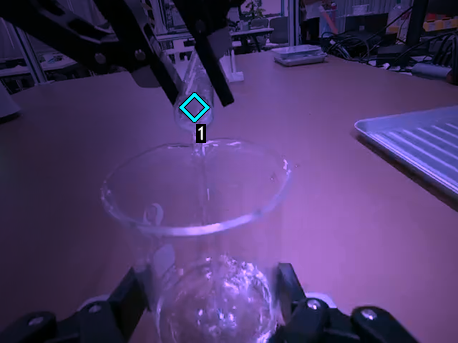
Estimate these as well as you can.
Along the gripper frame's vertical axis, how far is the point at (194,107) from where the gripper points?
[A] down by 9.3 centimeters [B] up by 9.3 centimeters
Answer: B
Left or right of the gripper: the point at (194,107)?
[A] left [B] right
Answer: A
